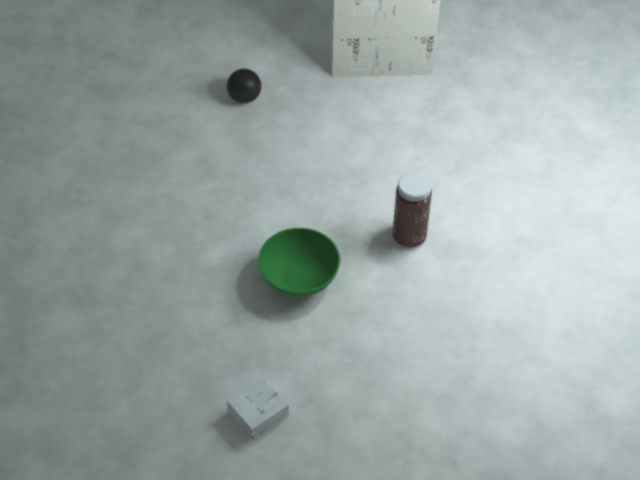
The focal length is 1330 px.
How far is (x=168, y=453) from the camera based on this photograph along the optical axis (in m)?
2.06

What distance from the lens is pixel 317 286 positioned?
2.26 meters

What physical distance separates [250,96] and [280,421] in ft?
2.27

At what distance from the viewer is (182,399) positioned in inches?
83.69

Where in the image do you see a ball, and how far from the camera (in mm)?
(244, 86), 2491 mm

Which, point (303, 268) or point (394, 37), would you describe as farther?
point (394, 37)

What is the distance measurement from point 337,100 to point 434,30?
22.7 centimetres

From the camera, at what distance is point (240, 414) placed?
2.07 meters

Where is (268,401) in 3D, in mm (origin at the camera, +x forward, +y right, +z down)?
(2089, -81, 254)

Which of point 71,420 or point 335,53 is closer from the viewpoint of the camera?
point 71,420

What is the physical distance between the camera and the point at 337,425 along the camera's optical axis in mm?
2099

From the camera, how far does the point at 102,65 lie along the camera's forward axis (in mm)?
2603

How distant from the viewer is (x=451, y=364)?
217.3cm

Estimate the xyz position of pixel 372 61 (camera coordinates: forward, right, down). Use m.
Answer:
(2.559, 0.101, -0.345)

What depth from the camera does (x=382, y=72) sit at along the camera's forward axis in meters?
2.58

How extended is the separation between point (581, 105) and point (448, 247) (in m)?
0.45

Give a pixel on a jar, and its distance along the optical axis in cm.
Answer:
(412, 209), 223.7 cm

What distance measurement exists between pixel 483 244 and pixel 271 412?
20.30 inches
